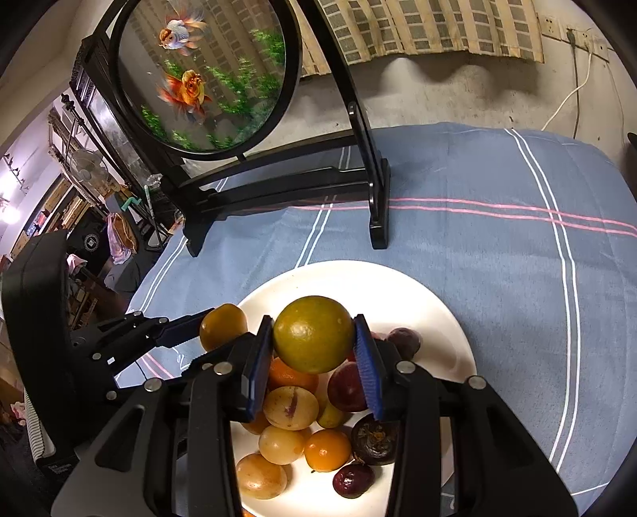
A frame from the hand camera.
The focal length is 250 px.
**Question:** Facing the same way as the lens, would the round white plate at (x=418, y=294) be off to your right or left?
**Answer:** right

**Question:** Would the left arm have the shorter reach to the round white plate at (x=418, y=294), if arms stood at the photo's left and right edges?
**Answer:** no

